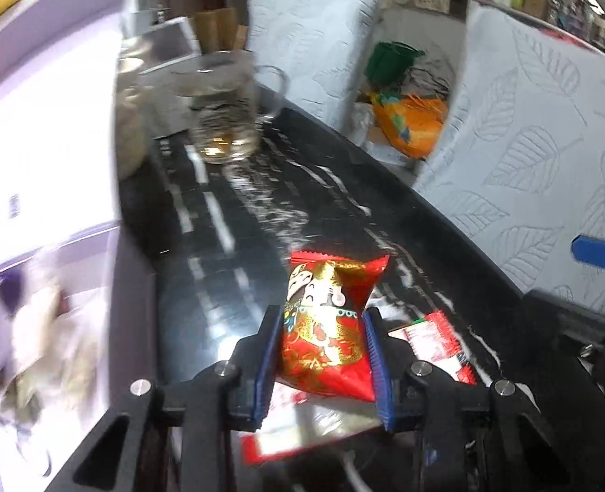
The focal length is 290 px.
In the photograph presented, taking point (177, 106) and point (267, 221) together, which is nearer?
point (267, 221)

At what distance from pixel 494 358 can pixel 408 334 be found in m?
0.069

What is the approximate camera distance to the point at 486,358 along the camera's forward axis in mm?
150

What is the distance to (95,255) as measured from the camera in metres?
0.168

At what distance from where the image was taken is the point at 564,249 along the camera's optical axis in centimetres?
27.5

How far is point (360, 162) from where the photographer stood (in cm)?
28.7

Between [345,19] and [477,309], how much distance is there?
486 mm

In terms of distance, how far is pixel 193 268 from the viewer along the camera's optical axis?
208 millimetres

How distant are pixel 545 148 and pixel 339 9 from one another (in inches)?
16.59

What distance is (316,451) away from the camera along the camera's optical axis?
12.7cm

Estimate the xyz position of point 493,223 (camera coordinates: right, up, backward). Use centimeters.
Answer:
(28.7, 3.2, -35.9)

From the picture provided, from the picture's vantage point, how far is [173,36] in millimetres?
255

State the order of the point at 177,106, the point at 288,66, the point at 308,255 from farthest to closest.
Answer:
the point at 288,66 → the point at 177,106 → the point at 308,255

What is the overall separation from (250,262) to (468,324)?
0.164 meters

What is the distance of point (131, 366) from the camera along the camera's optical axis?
130 millimetres

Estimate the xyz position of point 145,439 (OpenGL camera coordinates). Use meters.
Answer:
(-0.040, -0.048, -0.051)

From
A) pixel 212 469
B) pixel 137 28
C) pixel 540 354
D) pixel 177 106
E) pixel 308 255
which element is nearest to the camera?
pixel 212 469

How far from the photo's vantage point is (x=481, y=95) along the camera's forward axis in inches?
12.94

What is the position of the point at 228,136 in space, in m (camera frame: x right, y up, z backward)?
(-0.076, 0.110, -0.269)

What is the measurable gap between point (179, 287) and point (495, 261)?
1.368ft

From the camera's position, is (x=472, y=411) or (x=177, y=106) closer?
(x=472, y=411)

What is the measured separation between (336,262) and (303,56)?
54.4 cm

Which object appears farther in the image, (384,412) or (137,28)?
(137,28)
